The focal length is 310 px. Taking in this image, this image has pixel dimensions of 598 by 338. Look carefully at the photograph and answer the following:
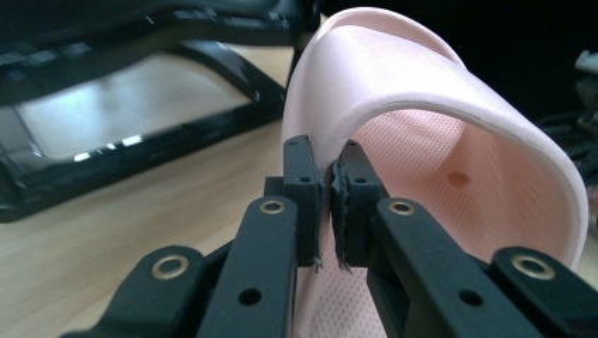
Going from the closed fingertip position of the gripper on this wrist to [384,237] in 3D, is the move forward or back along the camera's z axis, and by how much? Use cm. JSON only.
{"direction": "back", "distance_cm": 3.6}

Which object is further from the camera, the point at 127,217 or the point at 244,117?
the point at 244,117

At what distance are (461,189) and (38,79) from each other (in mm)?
222

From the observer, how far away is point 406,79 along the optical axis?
4.12 inches

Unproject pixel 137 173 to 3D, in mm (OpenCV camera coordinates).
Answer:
(-124, 4, 234)

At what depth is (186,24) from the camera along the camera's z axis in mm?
193

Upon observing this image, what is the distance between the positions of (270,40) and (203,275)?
21.5 cm

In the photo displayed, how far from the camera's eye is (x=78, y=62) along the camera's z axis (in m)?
0.151

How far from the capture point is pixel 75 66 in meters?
0.150

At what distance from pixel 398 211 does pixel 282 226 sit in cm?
2.9

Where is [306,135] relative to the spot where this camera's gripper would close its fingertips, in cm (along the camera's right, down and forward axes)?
(-0.2, -0.9, 1.6)

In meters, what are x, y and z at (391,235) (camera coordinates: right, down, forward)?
(0.020, 0.015, 0.068)

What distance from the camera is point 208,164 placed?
0.848 feet

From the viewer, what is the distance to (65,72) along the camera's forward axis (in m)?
0.148

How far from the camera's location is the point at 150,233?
0.203 metres

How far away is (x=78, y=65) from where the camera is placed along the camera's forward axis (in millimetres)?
151

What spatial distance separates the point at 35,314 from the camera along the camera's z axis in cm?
15.7

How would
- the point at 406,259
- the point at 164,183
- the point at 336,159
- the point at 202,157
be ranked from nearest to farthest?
1. the point at 406,259
2. the point at 336,159
3. the point at 164,183
4. the point at 202,157

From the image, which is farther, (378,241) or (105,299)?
(105,299)

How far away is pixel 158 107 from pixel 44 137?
0.093 m

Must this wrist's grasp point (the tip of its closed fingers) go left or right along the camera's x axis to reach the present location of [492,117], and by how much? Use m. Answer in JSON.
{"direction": "right", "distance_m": 0.056}

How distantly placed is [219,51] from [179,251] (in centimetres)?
36.4

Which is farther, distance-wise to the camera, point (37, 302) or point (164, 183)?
point (164, 183)

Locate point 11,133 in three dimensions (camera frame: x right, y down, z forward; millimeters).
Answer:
(-209, -26, 222)

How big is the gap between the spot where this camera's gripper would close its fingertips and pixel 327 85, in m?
0.039

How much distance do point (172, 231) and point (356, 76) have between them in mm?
161

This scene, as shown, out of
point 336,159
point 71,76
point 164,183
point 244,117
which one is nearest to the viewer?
point 336,159
